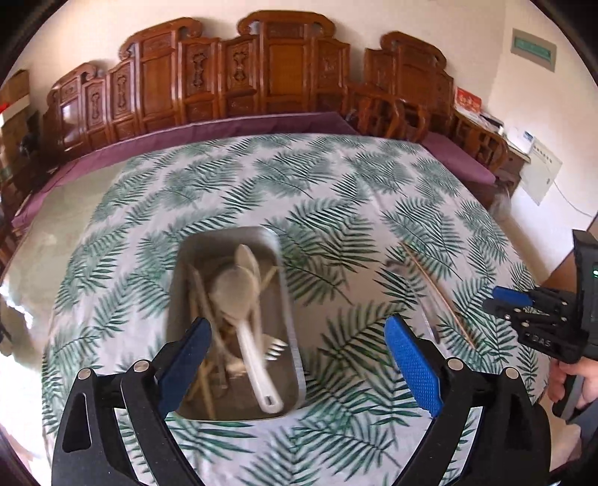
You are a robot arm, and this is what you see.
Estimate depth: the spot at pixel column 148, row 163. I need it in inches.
19.1 inches
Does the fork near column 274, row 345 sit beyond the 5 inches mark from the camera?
Yes
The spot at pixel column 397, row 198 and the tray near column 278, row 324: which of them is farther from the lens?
The spot at pixel column 397, row 198
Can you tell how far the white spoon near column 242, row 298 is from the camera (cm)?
25.4 centimeters
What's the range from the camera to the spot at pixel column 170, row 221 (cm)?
34.8 centimeters
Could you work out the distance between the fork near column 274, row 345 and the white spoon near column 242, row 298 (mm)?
65 millimeters
